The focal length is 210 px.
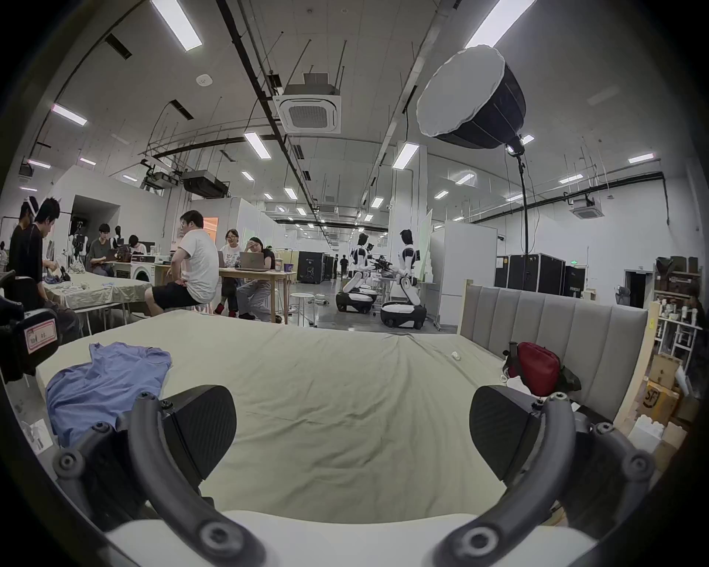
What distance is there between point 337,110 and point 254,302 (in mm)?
3070

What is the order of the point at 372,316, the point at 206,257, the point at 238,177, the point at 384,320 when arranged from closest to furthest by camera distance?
the point at 206,257, the point at 384,320, the point at 372,316, the point at 238,177

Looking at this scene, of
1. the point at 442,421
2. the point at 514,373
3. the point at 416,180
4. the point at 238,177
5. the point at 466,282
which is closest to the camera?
the point at 442,421

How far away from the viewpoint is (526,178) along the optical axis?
4973 mm

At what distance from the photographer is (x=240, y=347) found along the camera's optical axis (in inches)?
31.85

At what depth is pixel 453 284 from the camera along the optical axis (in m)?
3.13

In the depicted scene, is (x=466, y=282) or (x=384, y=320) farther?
(x=384, y=320)

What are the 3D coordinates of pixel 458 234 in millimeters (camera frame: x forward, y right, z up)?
(3076, 1678, 789)

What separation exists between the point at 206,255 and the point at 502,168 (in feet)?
27.79

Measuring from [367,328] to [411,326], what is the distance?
2.210ft

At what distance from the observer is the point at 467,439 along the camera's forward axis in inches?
14.57

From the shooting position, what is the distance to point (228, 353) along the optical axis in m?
0.72

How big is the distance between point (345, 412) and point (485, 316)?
3.120ft

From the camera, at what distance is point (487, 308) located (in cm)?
102.4

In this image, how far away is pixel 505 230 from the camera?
21.170ft

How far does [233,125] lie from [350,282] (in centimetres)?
558.8

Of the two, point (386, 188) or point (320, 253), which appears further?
point (320, 253)

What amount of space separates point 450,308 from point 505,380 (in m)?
2.71

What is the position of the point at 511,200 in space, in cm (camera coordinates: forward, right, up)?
(627.7, 611.3, 323.9)

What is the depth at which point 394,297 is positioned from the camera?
4.08 metres

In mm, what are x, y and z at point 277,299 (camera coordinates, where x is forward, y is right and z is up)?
(2590, -988, -203)

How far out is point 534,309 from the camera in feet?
2.25

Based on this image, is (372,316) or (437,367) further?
(372,316)
